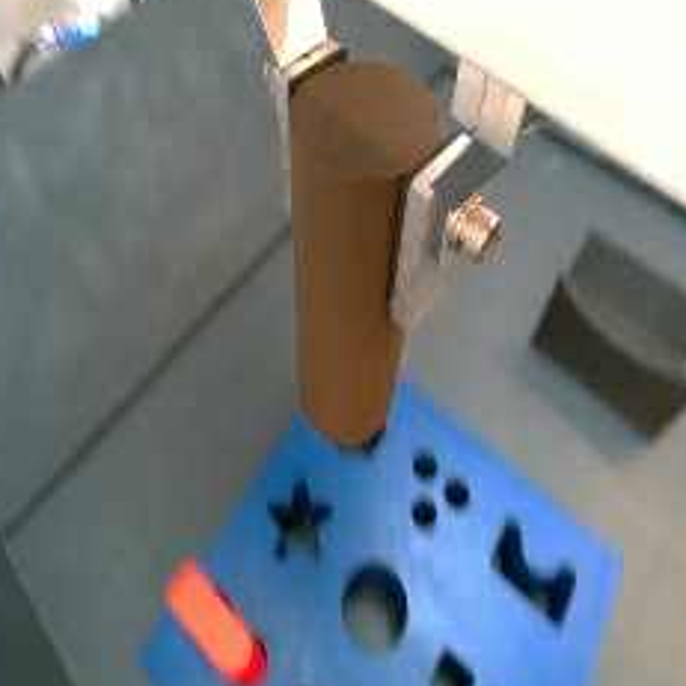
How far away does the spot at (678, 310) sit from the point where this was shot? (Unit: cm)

approx. 43.1 centimetres

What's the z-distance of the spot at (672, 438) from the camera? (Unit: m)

approx. 0.407 metres

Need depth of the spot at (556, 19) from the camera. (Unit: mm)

approx. 68 millimetres

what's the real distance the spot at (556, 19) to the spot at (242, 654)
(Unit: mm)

approx. 250 millimetres

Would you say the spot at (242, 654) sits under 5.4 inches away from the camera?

no

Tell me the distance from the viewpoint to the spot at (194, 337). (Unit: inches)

approx. 17.6 inches

